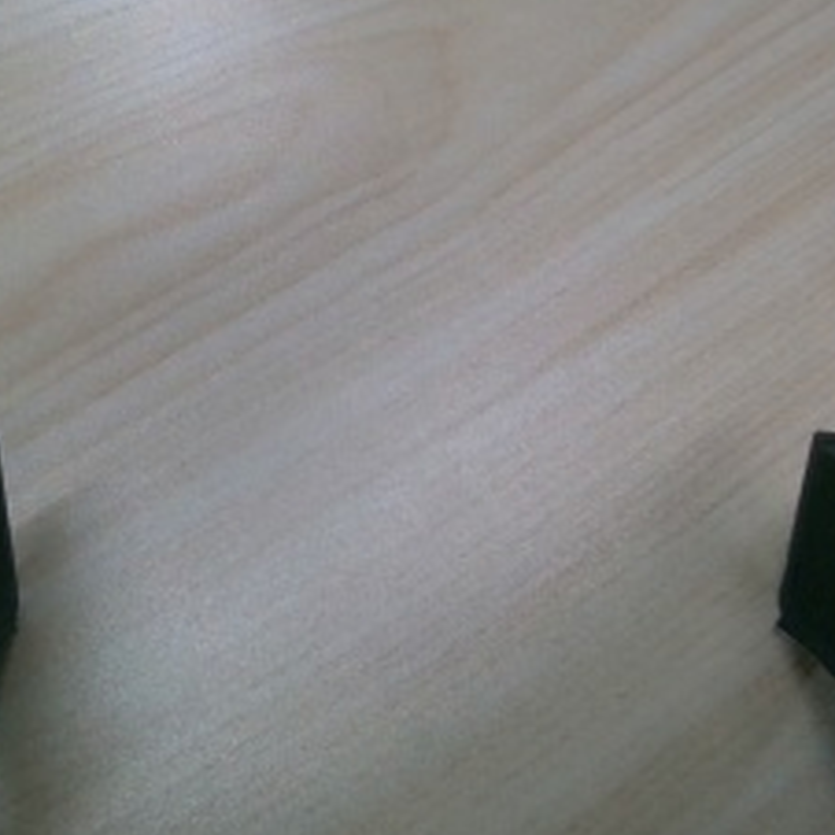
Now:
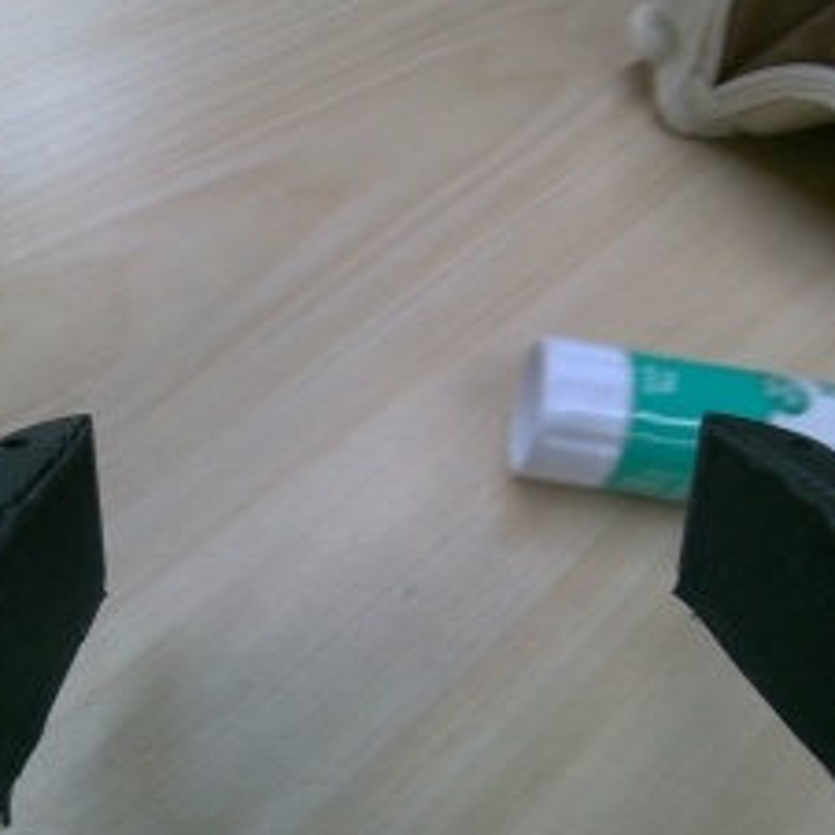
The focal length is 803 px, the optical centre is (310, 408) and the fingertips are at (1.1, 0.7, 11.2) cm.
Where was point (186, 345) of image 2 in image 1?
[529, 130]
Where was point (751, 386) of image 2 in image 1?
out of view
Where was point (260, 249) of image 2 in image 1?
[611, 29]
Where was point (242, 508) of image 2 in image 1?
[615, 319]
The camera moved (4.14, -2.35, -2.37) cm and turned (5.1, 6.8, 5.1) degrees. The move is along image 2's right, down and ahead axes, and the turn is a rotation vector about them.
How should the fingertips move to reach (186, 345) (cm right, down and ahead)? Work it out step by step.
Same point in image 1: (529, 130)
Lens distortion: small
Without the rotation = (529, 130) rotated by (-5.1, -6.8, -5.1) degrees = (404, 200)
Disparity in x = 404 - 186 = 218 px
Pixels from centre = 404 - 310 = 94 px
Depth = (focal length * move right - pixels from centre * move ahead) / disparity = (803 * 4.14 - 94 * (-2.37)) / 218 = (3324.42 - (-222.78)) / 218 = 3547.2 / 218 = 16.3 cm
Right of the camera = (x - centre x) * depth / focal length = (186 - 310) * 16.3 / 803 = -2.5 cm
Down from the camera = (y - centre y) * depth / focal length = (345 - 408) * 16.3 / 803 = -1.3 cm
From the fingertips = (right, down, depth) - fingertips = (-2.5, -1.3, 16.3) - (1.1, 0.7, 11.2) = (-3.6, -2.0, 5.1) cm
Would closing now pinch that exact spot? no
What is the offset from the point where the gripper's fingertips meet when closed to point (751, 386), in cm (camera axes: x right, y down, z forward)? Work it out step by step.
Same point in image 1: out of view, so can't triangulate
Estimated depth ≈ 13.6 cm
Right of the camera = (x - centre x) * depth / focal length = (751 - 310) * 13.6 / 803 = 7.5 cm
Down from the camera = (y - centre y) * depth / focal length = (386 - 408) * 13.6 / 803 = -0.4 cm
From the fingertips = (right, down, depth) - fingertips = (7.5, -0.4, 13.6) - (1.1, 0.7, 11.2) = (6.4, -1.1, 2.4) cm
Would closing now pinch that exact spot? no
